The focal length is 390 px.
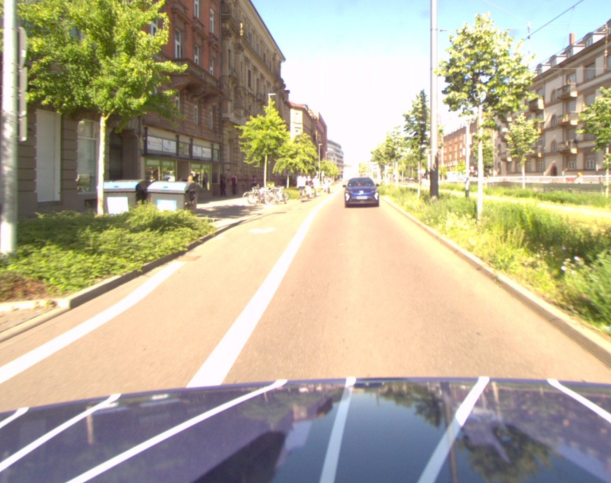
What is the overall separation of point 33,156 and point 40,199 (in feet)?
5.53

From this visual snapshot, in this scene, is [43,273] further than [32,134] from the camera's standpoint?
No

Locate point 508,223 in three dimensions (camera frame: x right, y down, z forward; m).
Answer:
(5.14, -0.44, 9.37)

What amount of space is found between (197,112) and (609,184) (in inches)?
1028

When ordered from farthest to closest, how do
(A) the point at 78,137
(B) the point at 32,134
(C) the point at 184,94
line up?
(C) the point at 184,94
(A) the point at 78,137
(B) the point at 32,134

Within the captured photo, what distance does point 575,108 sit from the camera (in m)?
39.5

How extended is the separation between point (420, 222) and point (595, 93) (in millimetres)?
37927

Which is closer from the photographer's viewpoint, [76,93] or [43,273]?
[43,273]

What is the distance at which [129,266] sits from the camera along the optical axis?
23.7 ft

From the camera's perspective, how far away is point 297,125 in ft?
254

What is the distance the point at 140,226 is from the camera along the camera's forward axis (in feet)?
31.6

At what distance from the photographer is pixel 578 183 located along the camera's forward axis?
83.9 feet

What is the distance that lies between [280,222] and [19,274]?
10.0 m

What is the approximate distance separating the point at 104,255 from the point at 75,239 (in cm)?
75

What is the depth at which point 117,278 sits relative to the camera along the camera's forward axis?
6.93 m

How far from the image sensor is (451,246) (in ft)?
28.1

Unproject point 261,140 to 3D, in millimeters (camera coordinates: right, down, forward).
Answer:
(-3089, -7555, 28999)

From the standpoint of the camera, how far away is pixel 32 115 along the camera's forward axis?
47.5 ft

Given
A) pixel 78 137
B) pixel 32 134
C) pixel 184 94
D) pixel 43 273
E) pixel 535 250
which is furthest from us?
pixel 184 94

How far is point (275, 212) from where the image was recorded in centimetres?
1980

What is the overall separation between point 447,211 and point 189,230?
735 centimetres

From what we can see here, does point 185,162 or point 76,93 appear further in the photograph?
point 185,162

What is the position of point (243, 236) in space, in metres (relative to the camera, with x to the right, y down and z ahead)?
(-1.76, -0.21, 12.25)
